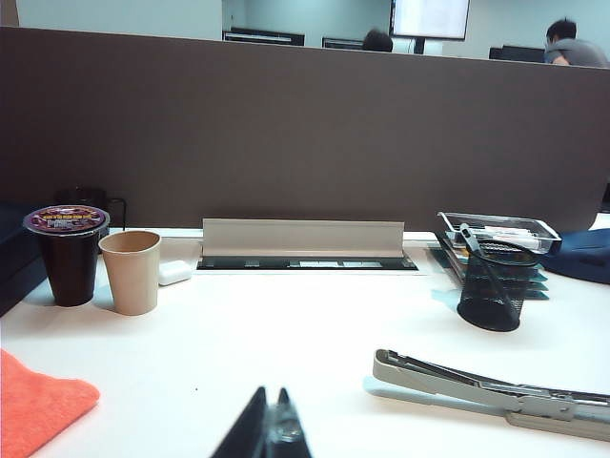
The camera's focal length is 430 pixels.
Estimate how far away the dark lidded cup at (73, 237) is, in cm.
55.6
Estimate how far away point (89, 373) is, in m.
0.451
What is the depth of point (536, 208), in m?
0.863
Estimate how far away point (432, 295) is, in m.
0.656
